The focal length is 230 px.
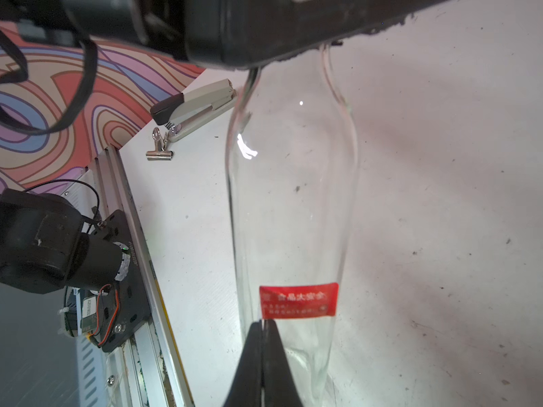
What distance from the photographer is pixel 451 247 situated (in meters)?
0.202

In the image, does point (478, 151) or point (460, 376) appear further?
point (478, 151)

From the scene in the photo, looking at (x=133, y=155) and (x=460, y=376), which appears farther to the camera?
(x=133, y=155)

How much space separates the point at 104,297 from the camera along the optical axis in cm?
30.5

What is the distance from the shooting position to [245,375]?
6.6cm

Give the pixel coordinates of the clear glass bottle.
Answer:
[293,211]

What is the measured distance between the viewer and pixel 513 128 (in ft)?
0.742

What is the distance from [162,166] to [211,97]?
144 mm

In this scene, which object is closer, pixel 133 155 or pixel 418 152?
pixel 418 152

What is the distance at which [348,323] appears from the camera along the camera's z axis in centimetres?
20.4

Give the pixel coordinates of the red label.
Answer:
(298, 299)

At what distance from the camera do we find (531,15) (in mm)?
273

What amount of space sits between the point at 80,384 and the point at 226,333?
0.208 metres

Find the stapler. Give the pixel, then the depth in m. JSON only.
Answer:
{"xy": [197, 106], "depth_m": 0.386}

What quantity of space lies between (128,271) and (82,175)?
1.063 feet

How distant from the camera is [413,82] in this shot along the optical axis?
0.952ft

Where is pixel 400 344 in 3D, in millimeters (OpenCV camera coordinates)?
(103, 105, 186)

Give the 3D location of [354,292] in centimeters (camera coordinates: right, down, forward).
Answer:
(7.6, 7.7, 21.3)

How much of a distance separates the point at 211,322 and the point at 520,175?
1.059ft

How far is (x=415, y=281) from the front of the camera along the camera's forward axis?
20.0 centimetres
